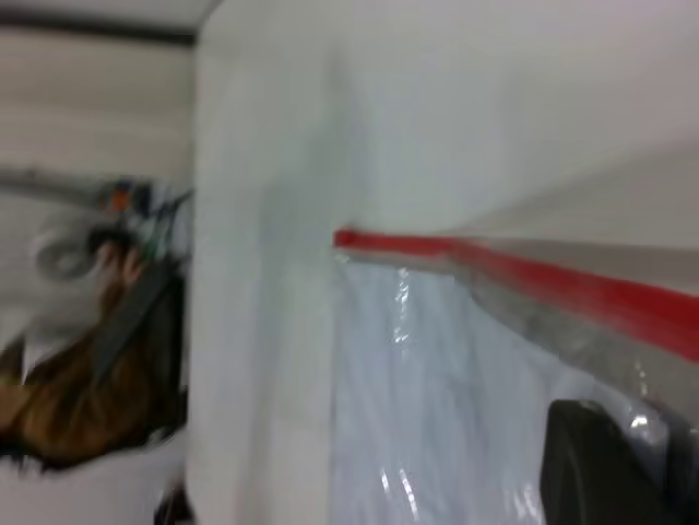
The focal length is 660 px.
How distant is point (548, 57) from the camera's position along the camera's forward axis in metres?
0.223

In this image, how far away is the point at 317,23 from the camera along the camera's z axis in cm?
42.7

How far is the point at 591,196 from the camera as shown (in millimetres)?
206

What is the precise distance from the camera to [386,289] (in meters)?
0.340

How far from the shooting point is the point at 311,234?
17.17 inches

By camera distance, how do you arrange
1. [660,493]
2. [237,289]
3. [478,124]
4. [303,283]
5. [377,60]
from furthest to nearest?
1. [237,289]
2. [303,283]
3. [377,60]
4. [478,124]
5. [660,493]

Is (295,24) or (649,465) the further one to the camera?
(295,24)

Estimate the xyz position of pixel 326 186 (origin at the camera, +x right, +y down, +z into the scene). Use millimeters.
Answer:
(-11, -51, 416)

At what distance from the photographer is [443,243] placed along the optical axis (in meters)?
0.286

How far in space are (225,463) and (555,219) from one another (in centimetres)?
49.6

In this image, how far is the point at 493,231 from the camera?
252 mm

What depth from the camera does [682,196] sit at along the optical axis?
0.579ft

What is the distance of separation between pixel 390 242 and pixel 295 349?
0.520 feet

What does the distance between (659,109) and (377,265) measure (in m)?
0.185

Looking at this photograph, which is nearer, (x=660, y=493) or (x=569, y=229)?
(x=660, y=493)

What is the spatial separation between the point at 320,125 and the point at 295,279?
10.8 centimetres

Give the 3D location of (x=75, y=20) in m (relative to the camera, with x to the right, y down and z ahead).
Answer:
(-0.314, -0.291, 0.787)

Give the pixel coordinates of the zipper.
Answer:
(545, 279)
